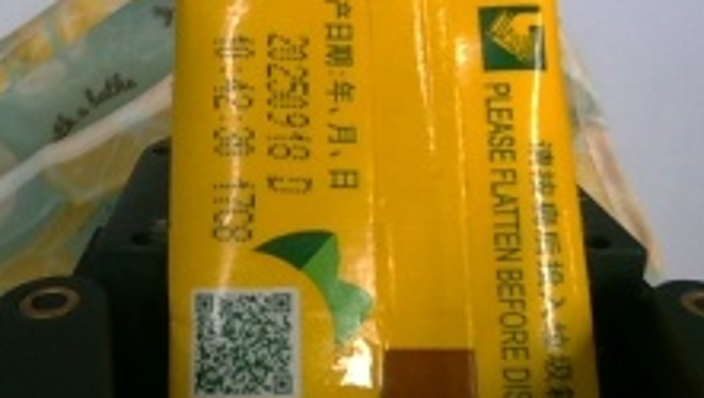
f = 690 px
### What is the distance between the yellow drink carton at pixel (367,224) and the spot at (234,195), measured point to point? Give it in mm.
About 14 millimeters, straight-line.

### For this photo, is the spot at (151,265) or the spot at (1,62) closer to the camera?
The spot at (151,265) is closer to the camera.

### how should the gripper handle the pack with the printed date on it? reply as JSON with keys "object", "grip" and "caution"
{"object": "pack with printed date", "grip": "hold by both sides with light, even force", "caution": "don't squeeze hard, it could crush or leak if full"}

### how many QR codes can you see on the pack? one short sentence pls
There is one QR code visible.

### How far off is the spot at (234,195) from whoever took this picture? Give it in mm.
It's about 71 millimeters away.

### From this vantage point, how far off is the yellow drink carton at pixel (367,224)? Give it in mm.
The depth is 73 millimeters.

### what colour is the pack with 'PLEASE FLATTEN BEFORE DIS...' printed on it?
yellow

